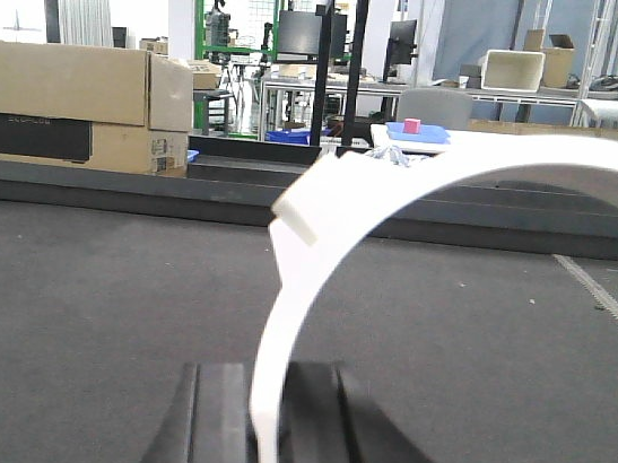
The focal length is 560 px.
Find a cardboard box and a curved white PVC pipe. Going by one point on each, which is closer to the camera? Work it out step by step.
Cardboard box: at (95, 107), depth ≈ 101.7 cm
Curved white PVC pipe: at (333, 206), depth ≈ 12.1 cm
Depths: 12.1 < 101.7
Closer: curved white PVC pipe
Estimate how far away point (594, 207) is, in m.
1.059
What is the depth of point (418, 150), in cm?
193.3
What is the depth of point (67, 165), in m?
1.061
